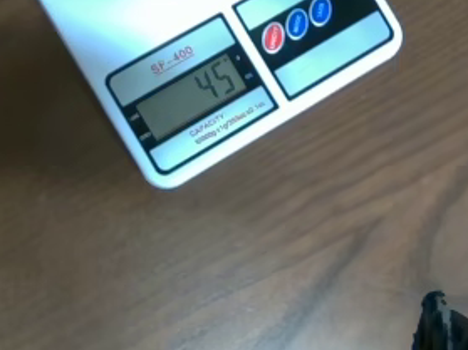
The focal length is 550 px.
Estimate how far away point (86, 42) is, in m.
0.264
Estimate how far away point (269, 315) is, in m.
0.267
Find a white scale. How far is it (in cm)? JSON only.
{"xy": [217, 39], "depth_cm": 27.1}
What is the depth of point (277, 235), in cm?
27.5
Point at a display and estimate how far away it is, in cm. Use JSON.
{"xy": [213, 84], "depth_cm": 26.9}
